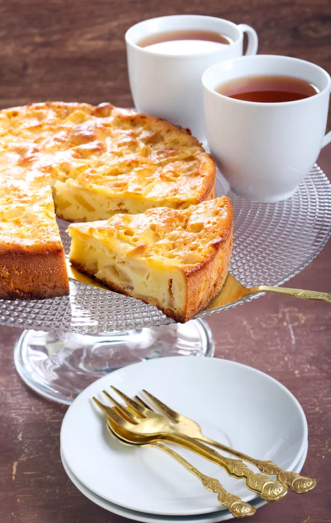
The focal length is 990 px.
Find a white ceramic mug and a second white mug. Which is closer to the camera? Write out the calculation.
White ceramic mug: at (178, 71), depth ≈ 73.0 cm
Second white mug: at (265, 128), depth ≈ 65.6 cm
Depths: 65.6 < 73.0
Closer: second white mug
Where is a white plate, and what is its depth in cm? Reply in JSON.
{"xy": [202, 402], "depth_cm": 64.3}
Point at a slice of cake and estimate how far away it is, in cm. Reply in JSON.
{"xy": [161, 254], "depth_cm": 60.9}
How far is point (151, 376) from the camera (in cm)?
66.3
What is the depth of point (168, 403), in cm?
64.3
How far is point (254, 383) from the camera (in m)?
0.646
